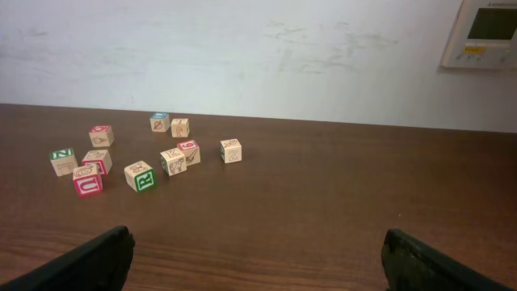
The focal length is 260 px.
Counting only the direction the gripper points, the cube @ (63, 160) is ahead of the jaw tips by 28.7 cm.
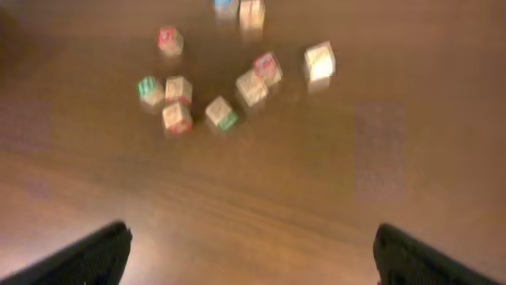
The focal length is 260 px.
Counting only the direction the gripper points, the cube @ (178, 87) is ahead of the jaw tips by 31.8 cm.
